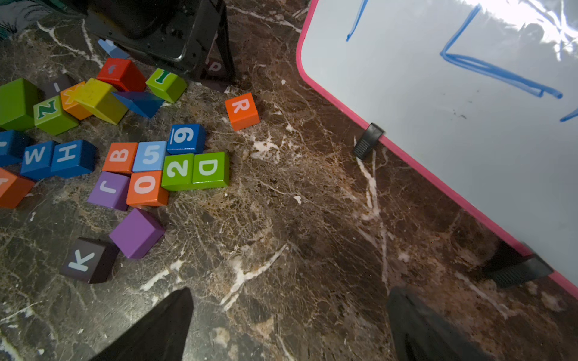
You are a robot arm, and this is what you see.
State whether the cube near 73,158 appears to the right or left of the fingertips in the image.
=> left
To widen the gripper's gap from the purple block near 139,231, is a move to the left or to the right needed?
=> right
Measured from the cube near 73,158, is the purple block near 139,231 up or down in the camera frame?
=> down
